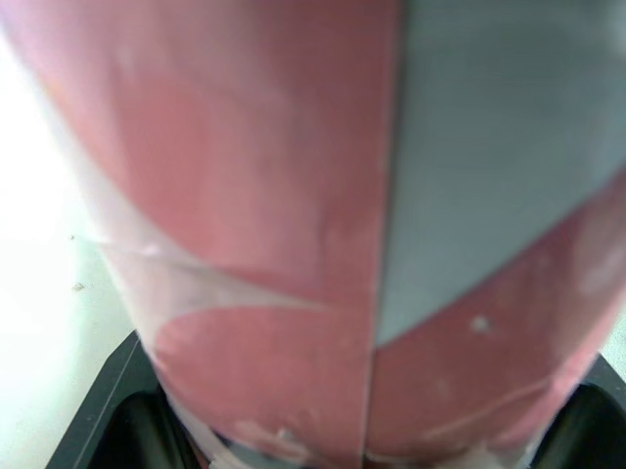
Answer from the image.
What's the spatial distance between the surface at <96, 149> and the surface at <120, 142>? A rough figure will do.
=> 13 millimeters
Tell me the distance between the surface at <586, 394> and the surface at <317, 280>. A rough figure will do.
=> 48 millimeters
Need depth of the surface at <587, 433> from the camera. A rough figure will do.
=> 61 millimeters
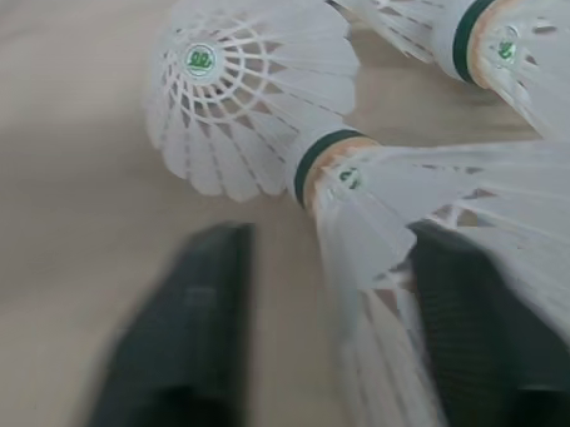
What's the spatial distance between the surface at <487, 124> and the surface at <447, 31>? A rough figure will do.
=> 30 millimeters
Tell me the distance between the surface at <417, 153> and the surface at <553, 61>. A rough figure will do.
=> 44 millimeters
Need depth of the surface at <407, 88> from the camera. A rough figure will do.
=> 166 millimeters
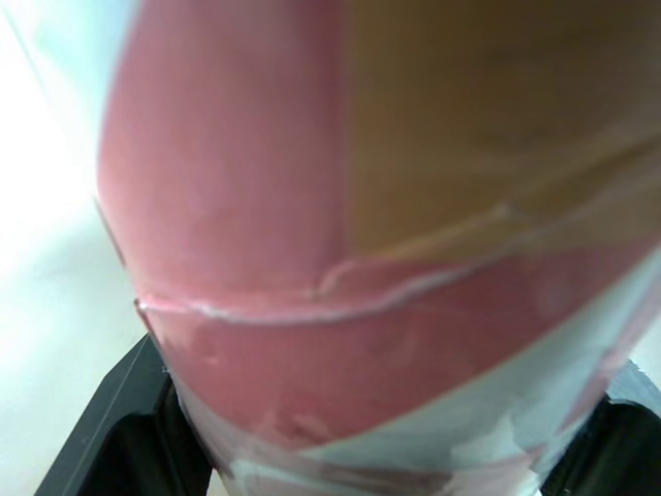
What's the spatial distance between the surface at <326, 58> and the surface at <291, 70>? A rough figure will do.
=> 5 millimeters
Tell me the distance between the surface at <244, 240> and the surface at <181, 163>. A rough figure will do.
=> 16 millimeters
Need depth of the surface at <386, 204> from the camera. A rough figure will do.
=> 63 millimeters
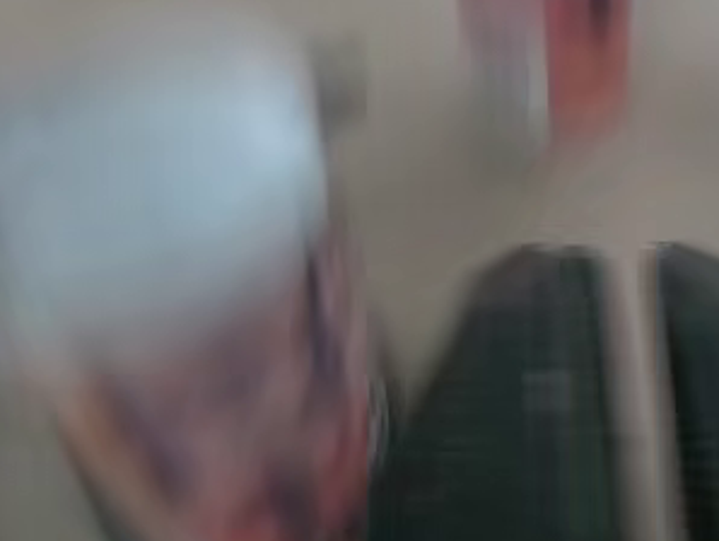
What's the spatial distance between the surface at <548, 59> and the surface at <522, 37>? A rough figure will do.
=> 13 millimeters
Tell me the distance between the surface at <667, 293> and the surface at <507, 51>. A rough figure will do.
=> 272 millimeters
Need depth of the surface at <507, 51> from the camera. A rough figure will do.
=> 338 millimeters
